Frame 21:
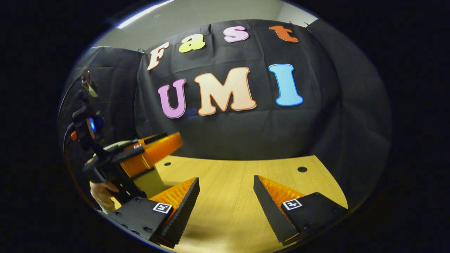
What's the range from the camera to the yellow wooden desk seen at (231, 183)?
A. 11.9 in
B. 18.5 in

B

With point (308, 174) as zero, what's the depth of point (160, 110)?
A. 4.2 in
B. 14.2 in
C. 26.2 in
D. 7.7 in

B

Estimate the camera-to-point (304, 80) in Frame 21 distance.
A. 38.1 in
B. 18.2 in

B

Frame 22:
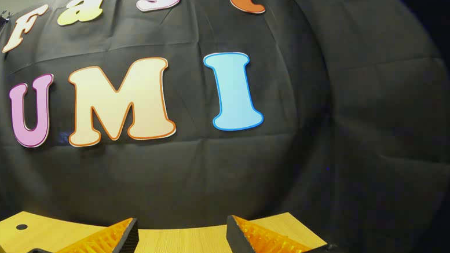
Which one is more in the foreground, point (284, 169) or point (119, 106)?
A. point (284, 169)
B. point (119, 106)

B

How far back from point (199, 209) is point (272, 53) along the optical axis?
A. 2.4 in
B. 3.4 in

B

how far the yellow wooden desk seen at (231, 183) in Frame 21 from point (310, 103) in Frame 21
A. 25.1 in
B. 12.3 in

A

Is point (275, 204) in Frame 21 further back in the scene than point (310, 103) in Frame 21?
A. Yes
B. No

B

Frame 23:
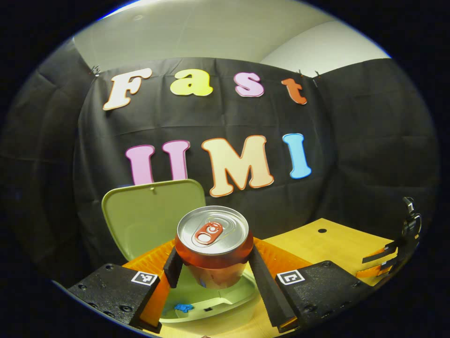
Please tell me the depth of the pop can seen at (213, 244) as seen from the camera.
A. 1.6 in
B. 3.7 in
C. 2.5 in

B

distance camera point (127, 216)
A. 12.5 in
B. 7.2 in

B

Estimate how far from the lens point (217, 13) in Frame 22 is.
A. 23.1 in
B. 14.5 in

A

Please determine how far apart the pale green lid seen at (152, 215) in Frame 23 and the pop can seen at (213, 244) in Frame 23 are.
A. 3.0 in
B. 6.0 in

B

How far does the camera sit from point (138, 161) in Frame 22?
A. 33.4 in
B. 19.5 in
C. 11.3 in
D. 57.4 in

B

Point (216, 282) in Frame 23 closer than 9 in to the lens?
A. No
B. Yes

B

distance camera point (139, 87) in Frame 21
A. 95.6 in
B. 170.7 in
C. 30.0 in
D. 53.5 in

C

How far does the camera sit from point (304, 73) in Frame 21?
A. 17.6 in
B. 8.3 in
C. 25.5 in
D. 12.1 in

A

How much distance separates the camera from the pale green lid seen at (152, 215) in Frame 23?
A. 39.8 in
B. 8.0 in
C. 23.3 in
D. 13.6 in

B

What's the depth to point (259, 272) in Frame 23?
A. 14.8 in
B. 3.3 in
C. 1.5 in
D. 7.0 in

B

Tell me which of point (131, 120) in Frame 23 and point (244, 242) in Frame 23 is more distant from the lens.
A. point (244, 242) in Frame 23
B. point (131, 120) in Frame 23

B

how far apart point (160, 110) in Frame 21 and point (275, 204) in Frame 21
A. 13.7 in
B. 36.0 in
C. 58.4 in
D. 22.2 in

B

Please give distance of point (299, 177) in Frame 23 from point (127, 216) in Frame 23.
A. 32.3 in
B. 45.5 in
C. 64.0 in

A

